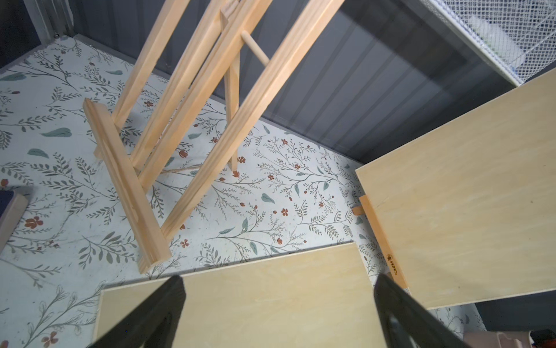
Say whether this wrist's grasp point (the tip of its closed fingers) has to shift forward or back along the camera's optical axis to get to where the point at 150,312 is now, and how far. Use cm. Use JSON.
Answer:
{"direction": "back", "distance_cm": 2.4}

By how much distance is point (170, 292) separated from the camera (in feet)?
0.273

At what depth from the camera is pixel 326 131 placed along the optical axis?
59.3 cm

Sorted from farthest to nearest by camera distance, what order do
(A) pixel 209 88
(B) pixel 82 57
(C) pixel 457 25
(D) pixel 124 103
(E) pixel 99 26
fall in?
(E) pixel 99 26, (B) pixel 82 57, (C) pixel 457 25, (D) pixel 124 103, (A) pixel 209 88

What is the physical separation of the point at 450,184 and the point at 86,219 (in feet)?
2.008

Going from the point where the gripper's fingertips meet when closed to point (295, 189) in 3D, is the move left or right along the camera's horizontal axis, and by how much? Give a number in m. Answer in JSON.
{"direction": "right", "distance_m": 0.040}

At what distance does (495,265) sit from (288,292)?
1.128 feet

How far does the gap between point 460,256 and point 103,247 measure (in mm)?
565

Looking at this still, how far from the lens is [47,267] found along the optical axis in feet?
0.737

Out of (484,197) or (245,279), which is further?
(484,197)

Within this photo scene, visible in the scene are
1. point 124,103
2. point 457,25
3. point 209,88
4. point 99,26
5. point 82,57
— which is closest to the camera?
point 209,88

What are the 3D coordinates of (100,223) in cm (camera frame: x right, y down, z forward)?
(-24.3, 6.4, 26.6)

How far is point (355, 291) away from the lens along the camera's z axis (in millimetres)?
385

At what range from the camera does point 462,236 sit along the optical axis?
0.352 m

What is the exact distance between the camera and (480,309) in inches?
21.63

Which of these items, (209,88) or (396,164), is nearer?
(209,88)

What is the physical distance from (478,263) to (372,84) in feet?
1.285

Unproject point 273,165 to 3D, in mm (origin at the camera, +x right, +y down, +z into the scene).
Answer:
(-11, -19, 462)

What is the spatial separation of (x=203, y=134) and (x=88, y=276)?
27.6 cm

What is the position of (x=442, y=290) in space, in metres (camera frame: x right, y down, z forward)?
(0.297, 0.196, 0.350)

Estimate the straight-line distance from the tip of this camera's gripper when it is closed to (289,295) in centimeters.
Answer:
26.9

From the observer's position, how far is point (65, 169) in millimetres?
279

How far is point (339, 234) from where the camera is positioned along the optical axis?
0.446 metres

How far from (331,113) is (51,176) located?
22.16 inches

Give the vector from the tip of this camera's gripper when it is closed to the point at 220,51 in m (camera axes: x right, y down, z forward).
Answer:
(-0.049, -0.147, 0.069)

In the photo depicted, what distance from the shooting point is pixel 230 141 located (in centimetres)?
16.8
